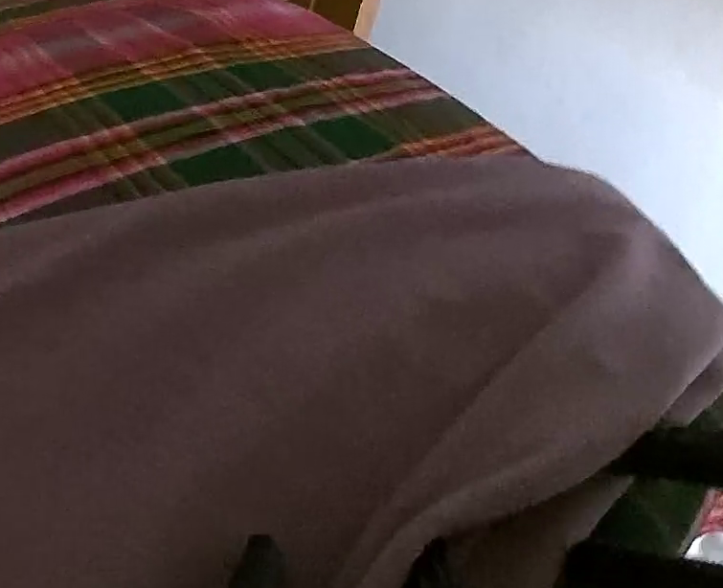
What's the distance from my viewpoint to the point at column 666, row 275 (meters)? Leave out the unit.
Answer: 0.236
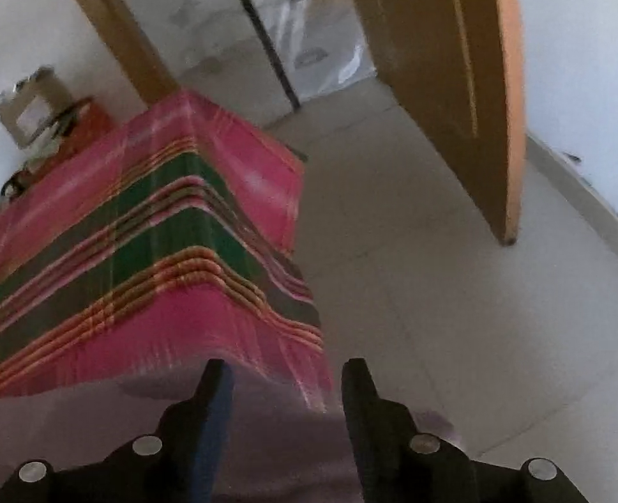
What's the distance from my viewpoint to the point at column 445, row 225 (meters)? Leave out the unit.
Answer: 1.030
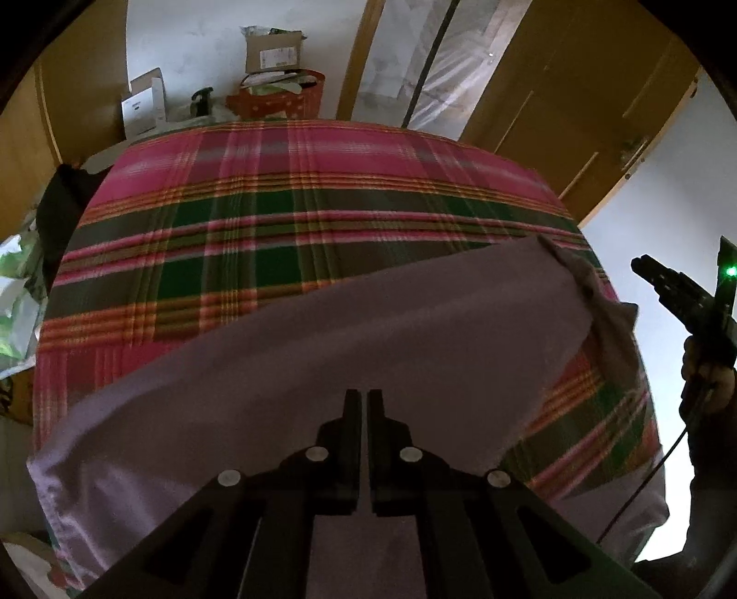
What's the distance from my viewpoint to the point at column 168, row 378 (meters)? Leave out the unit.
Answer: 0.140
